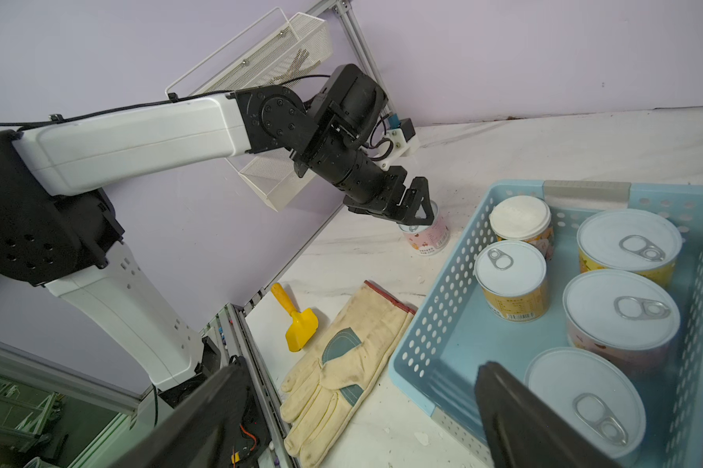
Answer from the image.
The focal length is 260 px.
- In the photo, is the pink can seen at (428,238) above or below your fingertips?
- Above.
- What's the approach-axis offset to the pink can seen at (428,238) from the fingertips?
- 33.0 cm.
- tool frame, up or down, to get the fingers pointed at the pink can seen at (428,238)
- Down.
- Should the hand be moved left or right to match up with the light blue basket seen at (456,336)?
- Right.
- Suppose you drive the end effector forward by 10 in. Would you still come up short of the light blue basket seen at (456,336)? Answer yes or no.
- No.
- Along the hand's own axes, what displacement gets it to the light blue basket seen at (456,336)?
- Right: 13.2 cm; down: 19.3 cm; forward: 19.5 cm.
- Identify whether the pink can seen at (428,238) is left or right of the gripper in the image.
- Right.
